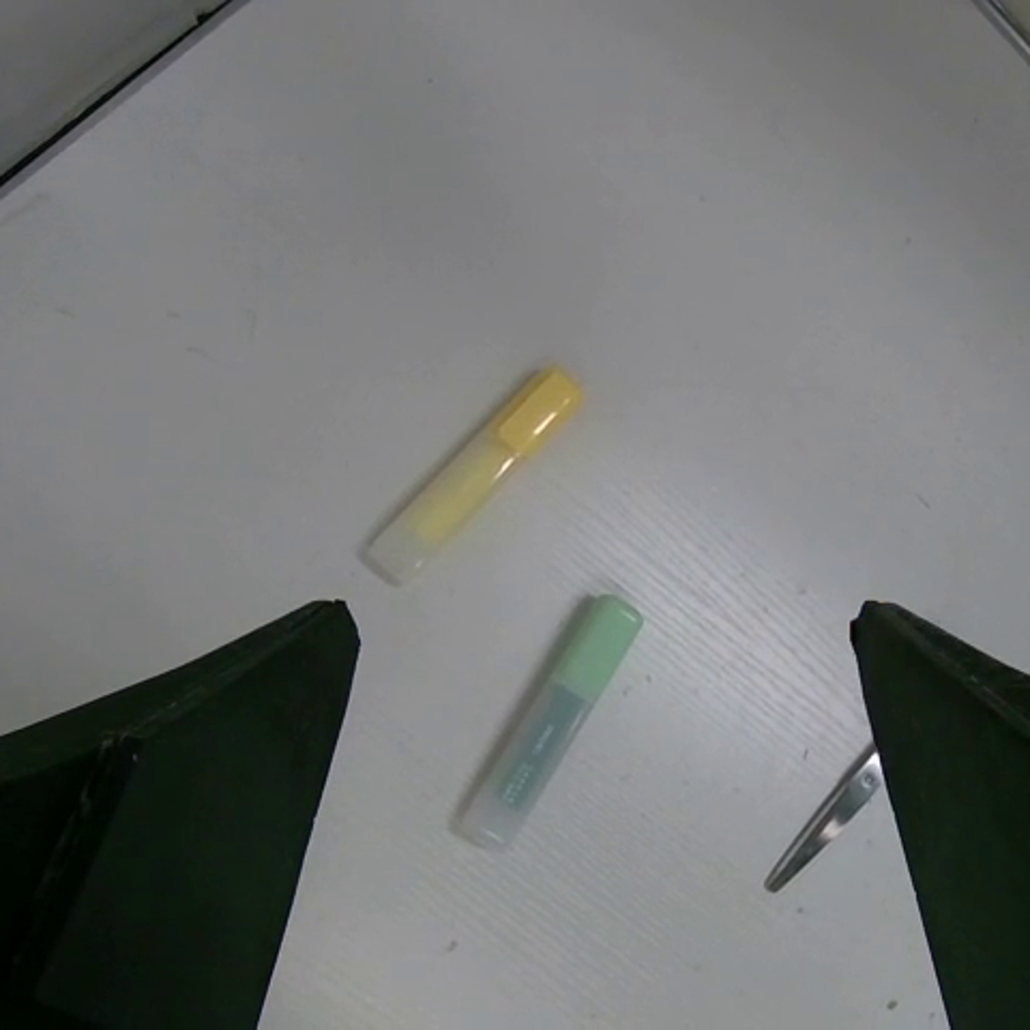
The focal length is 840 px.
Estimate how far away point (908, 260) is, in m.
0.461
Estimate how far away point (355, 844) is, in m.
0.339
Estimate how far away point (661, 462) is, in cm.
40.0
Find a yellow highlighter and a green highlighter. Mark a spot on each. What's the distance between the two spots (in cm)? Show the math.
Yellow highlighter: pixel (475, 477), depth ≈ 36.3 cm
Green highlighter: pixel (552, 719), depth ≈ 35.8 cm
Gap in the image plane ≈ 10.9 cm
Depth gap = 36.3 - 35.8 = 0.5 cm
Total distance = sqrt(gap in the image plane^2 + depth gap^2) = sqrt(10.9^2 + 0.5^2) = 10.9 cm
